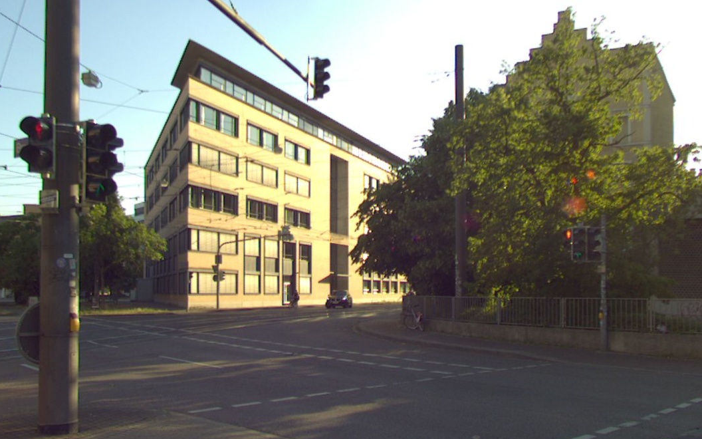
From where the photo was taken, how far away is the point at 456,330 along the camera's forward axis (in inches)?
898

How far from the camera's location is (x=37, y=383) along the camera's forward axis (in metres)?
11.4

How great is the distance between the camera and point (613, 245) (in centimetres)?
1981

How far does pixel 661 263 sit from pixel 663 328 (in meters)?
9.71

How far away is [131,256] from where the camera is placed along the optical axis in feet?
154

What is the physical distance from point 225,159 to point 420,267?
1401 inches

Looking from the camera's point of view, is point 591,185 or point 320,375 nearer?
point 320,375

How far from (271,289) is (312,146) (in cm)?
1870

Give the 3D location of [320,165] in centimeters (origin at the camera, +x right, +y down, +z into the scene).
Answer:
(-364, -606, 7839)

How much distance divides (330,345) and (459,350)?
440 cm

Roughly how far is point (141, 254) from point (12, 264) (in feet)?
80.9

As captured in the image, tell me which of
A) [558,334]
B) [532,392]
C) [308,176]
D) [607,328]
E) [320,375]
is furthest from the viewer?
[308,176]

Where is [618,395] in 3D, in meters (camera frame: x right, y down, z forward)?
(4.18, 2.69, 10.57)

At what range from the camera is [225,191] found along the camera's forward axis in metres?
59.1

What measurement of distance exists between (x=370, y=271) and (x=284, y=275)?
39941mm

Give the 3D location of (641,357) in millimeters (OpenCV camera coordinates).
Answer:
(7178, 3350, 16869)

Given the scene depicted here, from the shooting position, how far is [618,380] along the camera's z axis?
12.8 m

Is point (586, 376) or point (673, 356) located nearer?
point (586, 376)

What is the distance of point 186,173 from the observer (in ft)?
177

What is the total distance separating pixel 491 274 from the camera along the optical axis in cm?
2214

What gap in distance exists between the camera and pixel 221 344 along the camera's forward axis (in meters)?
21.4

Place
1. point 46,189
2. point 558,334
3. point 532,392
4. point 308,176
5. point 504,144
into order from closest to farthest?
point 46,189
point 532,392
point 558,334
point 504,144
point 308,176

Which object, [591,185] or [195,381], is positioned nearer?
[195,381]
